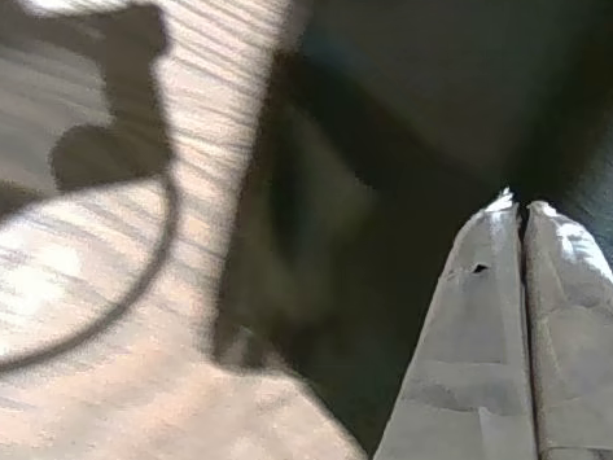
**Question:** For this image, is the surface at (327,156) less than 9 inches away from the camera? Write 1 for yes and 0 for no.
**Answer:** 0

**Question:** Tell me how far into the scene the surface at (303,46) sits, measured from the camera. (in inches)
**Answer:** Around 12.3 inches.

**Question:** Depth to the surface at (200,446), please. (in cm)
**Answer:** Around 35.6 centimetres.

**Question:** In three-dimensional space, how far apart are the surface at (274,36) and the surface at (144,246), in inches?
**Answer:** Around 3.5 inches.

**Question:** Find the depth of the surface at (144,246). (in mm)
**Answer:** Around 317 millimetres.

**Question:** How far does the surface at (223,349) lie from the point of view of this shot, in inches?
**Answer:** Around 13.6 inches.

